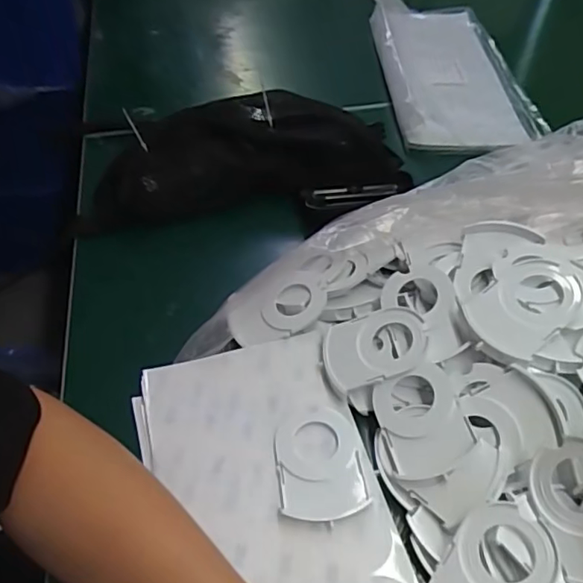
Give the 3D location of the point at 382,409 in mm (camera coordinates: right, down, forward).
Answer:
(64, 83, 400)

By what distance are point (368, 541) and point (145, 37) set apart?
2.588ft

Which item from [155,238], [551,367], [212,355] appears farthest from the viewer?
[155,238]

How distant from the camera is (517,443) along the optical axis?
0.36 metres

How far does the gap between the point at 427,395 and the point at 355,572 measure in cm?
12.4

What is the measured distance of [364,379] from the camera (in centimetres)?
40.5

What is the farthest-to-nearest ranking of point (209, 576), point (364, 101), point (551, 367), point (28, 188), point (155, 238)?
point (28, 188) > point (364, 101) > point (155, 238) > point (551, 367) > point (209, 576)

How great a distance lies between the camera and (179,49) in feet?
2.87

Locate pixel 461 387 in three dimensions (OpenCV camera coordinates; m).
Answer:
(0.114, 0.064, 0.384)

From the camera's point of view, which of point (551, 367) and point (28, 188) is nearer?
point (551, 367)

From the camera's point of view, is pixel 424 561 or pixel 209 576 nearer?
pixel 209 576

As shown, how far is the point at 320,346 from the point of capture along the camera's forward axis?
444 millimetres

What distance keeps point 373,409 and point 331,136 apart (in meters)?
0.28

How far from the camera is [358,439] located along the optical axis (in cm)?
39.4

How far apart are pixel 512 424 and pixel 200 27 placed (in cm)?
82.1

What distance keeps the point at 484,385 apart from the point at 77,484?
10.08 inches

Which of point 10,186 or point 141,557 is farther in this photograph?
point 10,186

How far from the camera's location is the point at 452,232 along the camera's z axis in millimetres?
454

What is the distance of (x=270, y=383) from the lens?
0.42 m

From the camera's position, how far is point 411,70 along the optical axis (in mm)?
753

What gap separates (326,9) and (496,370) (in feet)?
2.58

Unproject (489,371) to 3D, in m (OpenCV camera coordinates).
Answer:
(0.131, 0.053, 0.380)

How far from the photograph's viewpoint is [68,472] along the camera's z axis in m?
0.32
